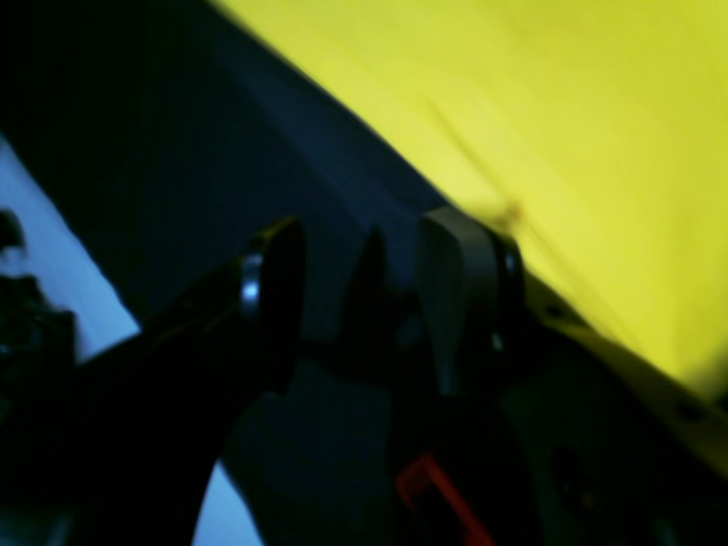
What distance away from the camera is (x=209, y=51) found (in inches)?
10.32

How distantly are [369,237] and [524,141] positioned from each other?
0.090m

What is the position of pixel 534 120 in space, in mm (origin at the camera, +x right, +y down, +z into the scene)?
(72, -64, 171)

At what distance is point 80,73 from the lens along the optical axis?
344mm

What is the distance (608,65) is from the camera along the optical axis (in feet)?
0.503

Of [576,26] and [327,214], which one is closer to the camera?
[576,26]

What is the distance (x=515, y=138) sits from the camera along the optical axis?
6.93 inches

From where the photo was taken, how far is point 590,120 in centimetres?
16.0

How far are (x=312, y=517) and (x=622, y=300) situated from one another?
0.754 feet

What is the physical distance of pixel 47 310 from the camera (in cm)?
40.6

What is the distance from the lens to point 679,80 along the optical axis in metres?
0.143

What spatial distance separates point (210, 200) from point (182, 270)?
64mm

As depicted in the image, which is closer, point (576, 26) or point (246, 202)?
point (576, 26)

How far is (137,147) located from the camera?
1.053 ft

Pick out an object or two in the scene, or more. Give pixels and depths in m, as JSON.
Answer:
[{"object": "shirt", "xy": [605, 152], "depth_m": 0.159}]

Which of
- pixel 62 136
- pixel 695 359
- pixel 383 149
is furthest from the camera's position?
pixel 62 136

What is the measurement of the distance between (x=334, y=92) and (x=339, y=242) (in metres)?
0.080

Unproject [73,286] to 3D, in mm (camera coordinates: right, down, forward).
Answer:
(-281, 13, 406)
